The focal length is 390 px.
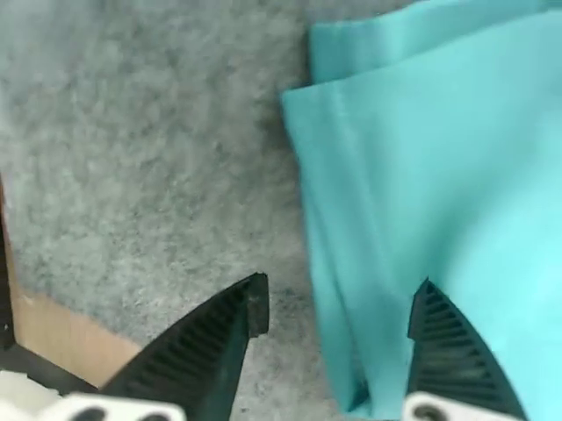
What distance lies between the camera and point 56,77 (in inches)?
4.15

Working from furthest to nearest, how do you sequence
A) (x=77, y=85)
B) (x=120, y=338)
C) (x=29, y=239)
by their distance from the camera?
(x=120, y=338) > (x=29, y=239) > (x=77, y=85)

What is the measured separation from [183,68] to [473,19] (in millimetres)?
79

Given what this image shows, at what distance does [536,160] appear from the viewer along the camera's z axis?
120 mm

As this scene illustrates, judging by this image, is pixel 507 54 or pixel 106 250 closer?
pixel 507 54

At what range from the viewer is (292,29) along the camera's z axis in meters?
0.109

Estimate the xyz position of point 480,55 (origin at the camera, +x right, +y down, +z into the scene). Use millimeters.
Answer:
(52, -42, 108)

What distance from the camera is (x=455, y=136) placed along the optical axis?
116 millimetres

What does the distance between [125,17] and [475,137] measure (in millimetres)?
101

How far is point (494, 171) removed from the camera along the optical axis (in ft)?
0.395

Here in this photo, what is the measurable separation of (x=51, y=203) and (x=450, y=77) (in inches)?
4.84

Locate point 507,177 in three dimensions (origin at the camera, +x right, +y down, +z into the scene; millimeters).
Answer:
(66, -10, 121)

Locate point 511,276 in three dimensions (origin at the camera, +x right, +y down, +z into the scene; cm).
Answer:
(7.3, 2.2, 13.1)

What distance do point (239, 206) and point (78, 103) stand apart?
0.055 meters

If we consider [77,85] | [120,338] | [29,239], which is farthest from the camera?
[120,338]

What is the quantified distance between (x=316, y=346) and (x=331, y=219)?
6.0cm

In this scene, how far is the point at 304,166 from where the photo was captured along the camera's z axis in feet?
0.406

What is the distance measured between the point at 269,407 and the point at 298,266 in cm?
7.1

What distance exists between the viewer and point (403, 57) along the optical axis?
10.8 cm

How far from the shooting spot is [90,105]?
0.110m

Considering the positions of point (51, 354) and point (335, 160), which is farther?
point (51, 354)

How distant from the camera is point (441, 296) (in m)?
0.115
